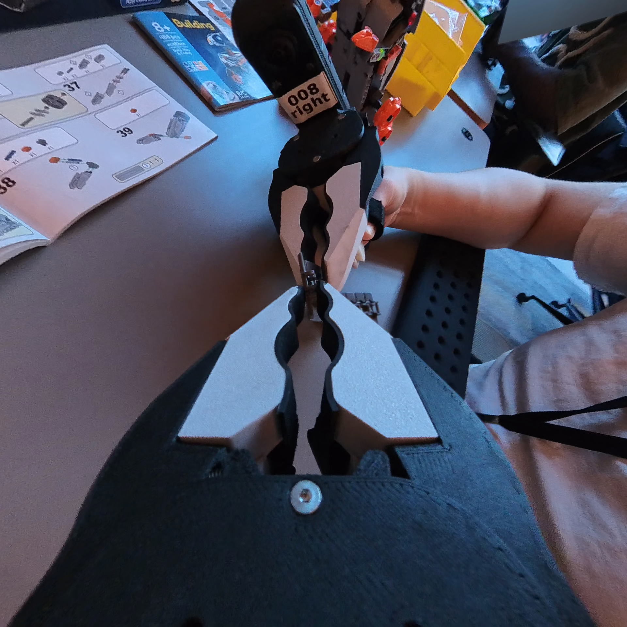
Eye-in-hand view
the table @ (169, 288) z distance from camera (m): 0.206
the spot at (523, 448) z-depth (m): 0.271
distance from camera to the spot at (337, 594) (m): 0.039
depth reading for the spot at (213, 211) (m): 0.244
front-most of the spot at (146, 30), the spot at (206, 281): spot at (206, 281)
